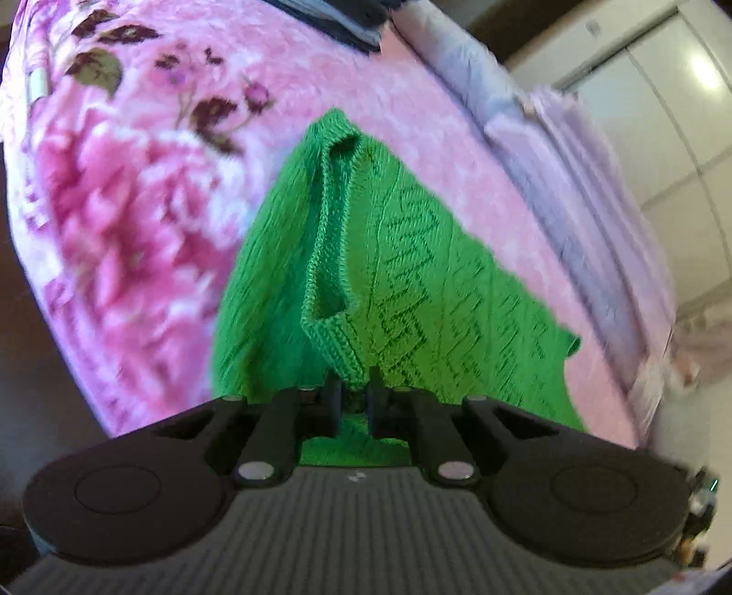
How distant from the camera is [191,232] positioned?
0.177 m

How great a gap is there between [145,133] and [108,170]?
0.043 meters

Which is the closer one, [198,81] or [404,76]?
[198,81]

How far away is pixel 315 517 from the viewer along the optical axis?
0.048 meters

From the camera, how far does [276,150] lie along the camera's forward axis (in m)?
0.256

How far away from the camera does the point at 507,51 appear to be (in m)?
2.641

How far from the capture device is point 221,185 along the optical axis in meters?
0.203

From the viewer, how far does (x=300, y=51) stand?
0.365 m

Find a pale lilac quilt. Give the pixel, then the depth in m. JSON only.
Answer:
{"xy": [572, 151], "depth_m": 0.577}

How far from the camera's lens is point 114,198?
0.150m

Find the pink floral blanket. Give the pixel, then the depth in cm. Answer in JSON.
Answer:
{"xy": [115, 206], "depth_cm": 14.9}

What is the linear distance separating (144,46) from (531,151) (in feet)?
2.281

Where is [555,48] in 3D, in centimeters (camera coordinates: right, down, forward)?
(118.4, -145.0, 141.1)

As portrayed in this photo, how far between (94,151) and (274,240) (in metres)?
0.135

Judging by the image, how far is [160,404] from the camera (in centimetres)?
13.9

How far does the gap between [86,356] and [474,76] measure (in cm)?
81.6

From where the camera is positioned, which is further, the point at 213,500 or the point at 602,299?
the point at 602,299

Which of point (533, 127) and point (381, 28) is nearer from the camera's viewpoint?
point (381, 28)

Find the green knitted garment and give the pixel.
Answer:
[412, 284]

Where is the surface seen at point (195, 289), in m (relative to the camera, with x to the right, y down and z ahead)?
(-0.087, 0.000, 0.167)
